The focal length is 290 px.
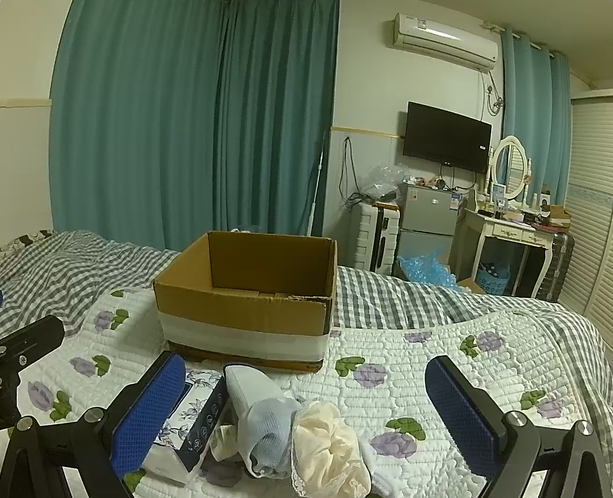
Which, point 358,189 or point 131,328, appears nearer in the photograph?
point 131,328

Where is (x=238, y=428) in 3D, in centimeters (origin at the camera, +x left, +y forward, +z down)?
(6.1, 21.6, 15.8)

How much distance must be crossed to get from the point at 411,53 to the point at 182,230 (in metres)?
2.122

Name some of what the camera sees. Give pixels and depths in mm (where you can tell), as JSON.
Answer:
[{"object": "small fridge", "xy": [431, 219], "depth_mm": 1727}, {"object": "dressing table", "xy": [513, 233], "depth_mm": 1627}, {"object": "open cardboard box", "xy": [246, 303], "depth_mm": 291}, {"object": "light blue garment", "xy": [260, 406], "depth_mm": 206}, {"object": "floral tissue pack", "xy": [188, 421], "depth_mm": 197}, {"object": "white flowered quilt", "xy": [424, 378]}]

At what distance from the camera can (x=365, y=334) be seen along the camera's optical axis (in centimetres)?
41.0

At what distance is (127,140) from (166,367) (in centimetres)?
140.5

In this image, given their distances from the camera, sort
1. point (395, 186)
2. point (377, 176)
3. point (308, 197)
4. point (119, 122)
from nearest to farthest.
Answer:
1. point (119, 122)
2. point (395, 186)
3. point (377, 176)
4. point (308, 197)

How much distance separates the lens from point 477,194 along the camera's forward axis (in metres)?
1.854

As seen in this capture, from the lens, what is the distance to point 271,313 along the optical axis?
0.962ft

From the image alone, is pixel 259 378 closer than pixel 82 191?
Yes

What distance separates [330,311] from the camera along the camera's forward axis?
0.968 feet

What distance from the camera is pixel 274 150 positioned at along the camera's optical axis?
210.5 cm

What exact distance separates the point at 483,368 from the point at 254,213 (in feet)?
6.862

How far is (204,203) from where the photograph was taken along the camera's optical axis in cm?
204.4

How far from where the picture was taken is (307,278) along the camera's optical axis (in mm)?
468

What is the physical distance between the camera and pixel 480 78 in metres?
1.706

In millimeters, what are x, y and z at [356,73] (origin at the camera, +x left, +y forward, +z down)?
(-366, 1854, -1319)

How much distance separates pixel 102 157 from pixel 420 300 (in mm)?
1272
